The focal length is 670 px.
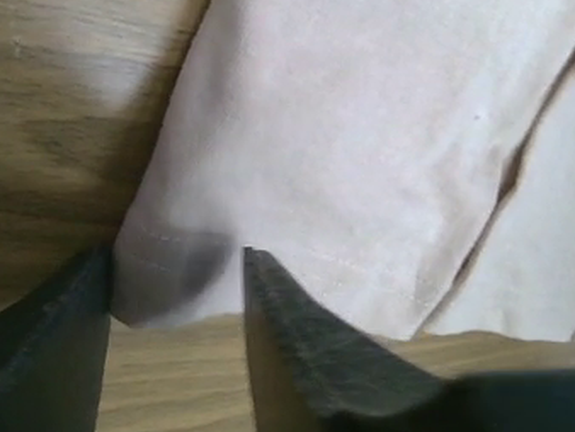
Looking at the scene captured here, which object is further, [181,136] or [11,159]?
[181,136]

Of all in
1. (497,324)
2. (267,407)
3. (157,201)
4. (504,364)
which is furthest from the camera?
(504,364)

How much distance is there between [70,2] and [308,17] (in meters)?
0.06

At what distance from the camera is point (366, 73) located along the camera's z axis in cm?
16.8

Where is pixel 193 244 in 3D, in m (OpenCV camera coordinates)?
(-0.022, 0.006, 0.154)

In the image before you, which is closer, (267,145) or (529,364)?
(267,145)

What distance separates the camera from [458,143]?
20.1 centimetres

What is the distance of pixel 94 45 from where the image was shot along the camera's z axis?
12.1 centimetres

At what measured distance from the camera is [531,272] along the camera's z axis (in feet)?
0.92

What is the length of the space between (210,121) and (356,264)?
0.07 metres

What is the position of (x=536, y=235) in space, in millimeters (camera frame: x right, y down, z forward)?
(94, 7, 267)

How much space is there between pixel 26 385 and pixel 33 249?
6.4cm

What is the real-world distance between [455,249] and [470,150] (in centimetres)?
3.7

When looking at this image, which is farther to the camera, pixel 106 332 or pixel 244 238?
pixel 244 238

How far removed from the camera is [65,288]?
111mm

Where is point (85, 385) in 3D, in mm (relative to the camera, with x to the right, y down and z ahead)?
(-36, 30, 116)

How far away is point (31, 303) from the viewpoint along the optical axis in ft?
0.34

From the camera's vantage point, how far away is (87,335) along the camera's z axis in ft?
0.39

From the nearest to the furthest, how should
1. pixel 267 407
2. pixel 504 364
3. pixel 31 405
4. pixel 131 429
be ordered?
pixel 31 405
pixel 267 407
pixel 131 429
pixel 504 364

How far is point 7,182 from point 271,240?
6.9 cm

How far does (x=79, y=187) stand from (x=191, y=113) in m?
0.03

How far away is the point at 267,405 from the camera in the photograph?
0.10 m

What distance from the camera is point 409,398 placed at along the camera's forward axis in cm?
7.2
